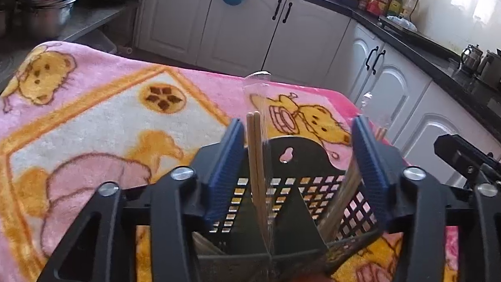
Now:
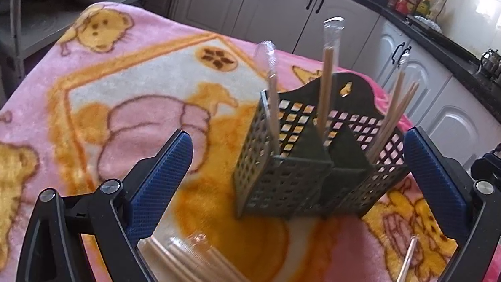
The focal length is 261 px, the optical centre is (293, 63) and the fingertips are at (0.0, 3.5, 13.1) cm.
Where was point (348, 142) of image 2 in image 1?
[296, 214]
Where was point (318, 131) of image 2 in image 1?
[257, 209]
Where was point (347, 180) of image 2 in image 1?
[298, 259]
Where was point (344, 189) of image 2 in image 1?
[298, 264]
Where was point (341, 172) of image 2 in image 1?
[286, 257]
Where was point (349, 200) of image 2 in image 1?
[310, 266]
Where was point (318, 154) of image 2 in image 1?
[255, 240]
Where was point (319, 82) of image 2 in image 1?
[248, 158]
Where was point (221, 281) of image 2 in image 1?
out of view
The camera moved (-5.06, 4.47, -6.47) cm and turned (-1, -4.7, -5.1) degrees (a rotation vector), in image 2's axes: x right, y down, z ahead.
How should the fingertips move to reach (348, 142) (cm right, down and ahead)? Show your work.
Same point in image 1: (296, 214)
Lens distortion: too large to triangulate
Depth ≈ 27.4 cm
Right of the camera ≈ 6.0 cm
Down from the camera ≈ 8.8 cm
Offset = (right, down, depth) - fingertips = (6.0, 8.8, 27.4) - (0.0, 3.5, 13.1) = (6.0, 5.3, 14.3) cm
Between the fingers? no
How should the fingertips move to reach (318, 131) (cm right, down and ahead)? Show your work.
Same point in image 1: (257, 209)
Lens distortion: too large to triangulate
Depth ≈ 25.7 cm
Right of the camera ≈ 2.5 cm
Down from the camera ≈ 6.9 cm
Offset = (right, down, depth) - fingertips = (2.5, 6.9, 25.7) - (0.0, 3.5, 13.1) = (2.5, 3.4, 12.6) cm
Between the fingers? no
